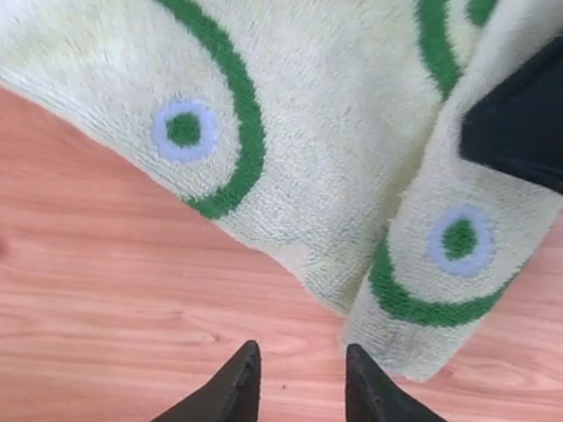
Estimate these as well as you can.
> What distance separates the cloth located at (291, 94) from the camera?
about 0.149 m
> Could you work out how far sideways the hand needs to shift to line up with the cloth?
0.003 m left
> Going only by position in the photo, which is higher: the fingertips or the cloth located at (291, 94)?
the cloth located at (291, 94)
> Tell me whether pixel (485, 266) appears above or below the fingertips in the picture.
above
